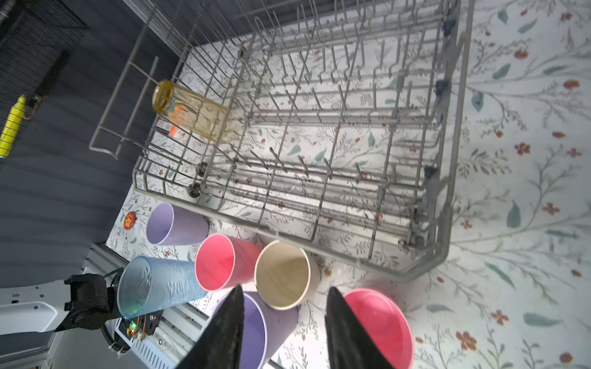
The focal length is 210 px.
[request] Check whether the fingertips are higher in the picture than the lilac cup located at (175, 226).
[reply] No.
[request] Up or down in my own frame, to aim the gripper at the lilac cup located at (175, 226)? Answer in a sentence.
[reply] It's down.
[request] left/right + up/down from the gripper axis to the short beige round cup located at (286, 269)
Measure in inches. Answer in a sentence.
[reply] Go 0.2 inches right and 7.5 inches down.
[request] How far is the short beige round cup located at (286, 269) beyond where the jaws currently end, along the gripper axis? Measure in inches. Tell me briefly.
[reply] 7.1 inches forward.
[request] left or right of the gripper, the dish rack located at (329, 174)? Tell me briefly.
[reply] Right, as far as I can tell.
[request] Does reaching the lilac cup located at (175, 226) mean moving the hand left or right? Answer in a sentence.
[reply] Pretty sure it's left.
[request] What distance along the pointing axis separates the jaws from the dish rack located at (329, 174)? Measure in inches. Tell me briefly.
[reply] Approx. 11.4 inches.
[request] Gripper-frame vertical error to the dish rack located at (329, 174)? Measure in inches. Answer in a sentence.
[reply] Go 3.2 inches down.
